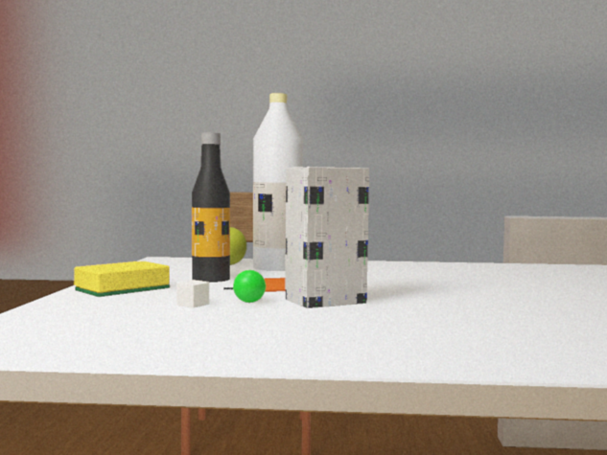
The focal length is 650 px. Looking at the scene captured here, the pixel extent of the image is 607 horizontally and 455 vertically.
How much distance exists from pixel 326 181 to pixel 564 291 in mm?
411

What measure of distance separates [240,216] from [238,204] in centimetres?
4.3

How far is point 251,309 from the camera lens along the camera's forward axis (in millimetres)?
797

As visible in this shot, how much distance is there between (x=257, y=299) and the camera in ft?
2.729

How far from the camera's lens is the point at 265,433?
2.297 m

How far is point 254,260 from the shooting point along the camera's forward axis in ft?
3.798

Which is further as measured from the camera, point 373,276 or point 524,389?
point 373,276

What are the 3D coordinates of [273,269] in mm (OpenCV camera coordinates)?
(-52, 74, 1133)

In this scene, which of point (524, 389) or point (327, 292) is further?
point (327, 292)

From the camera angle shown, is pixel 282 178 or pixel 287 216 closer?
pixel 287 216

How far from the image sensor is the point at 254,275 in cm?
82.8

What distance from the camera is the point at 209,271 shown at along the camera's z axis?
1.001 m

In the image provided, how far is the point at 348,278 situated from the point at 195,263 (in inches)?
11.39

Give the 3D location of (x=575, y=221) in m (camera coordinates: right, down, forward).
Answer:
(0.893, -0.019, 2.125)

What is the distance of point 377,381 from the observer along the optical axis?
0.525 meters

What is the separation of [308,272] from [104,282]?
0.283 metres

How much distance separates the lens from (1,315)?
751mm
